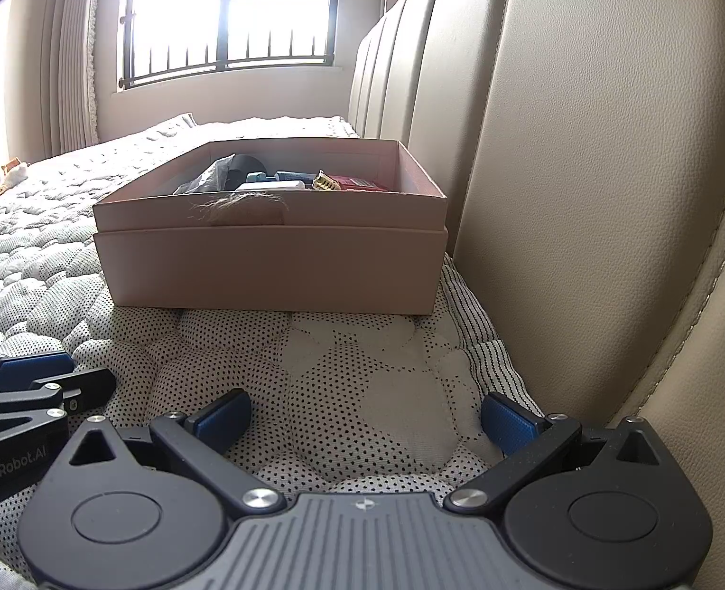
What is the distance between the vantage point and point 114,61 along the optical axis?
4.925 feet

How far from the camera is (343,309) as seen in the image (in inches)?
7.82

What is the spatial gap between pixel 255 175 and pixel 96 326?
0.568ft

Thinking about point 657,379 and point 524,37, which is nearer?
point 657,379

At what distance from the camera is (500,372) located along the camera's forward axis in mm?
168

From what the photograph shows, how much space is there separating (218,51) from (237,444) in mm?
2368

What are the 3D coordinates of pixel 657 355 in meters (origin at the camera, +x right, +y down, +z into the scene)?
(0.100, 0.019, 0.088)

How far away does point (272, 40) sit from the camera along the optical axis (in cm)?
171.6

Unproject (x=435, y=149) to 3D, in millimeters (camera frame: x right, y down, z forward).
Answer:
(68, -136, 307)

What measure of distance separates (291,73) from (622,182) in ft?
7.29

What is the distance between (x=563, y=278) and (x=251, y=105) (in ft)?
7.32

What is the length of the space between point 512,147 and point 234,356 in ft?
0.62

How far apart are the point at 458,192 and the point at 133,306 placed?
24.6 cm

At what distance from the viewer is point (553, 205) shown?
0.477 ft

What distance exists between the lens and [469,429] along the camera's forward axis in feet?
0.47

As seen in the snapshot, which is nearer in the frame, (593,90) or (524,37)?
(593,90)

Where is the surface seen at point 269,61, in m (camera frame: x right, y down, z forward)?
(-0.573, -1.441, 1.786)

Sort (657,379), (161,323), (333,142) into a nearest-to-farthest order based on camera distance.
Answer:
(657,379)
(161,323)
(333,142)

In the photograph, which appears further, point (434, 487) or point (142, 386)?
point (142, 386)

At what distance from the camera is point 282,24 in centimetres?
166.8

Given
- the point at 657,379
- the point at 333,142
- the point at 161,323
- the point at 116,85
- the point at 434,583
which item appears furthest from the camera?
the point at 116,85

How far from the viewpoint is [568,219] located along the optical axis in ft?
0.44

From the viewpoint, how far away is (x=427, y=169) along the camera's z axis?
1.084 feet
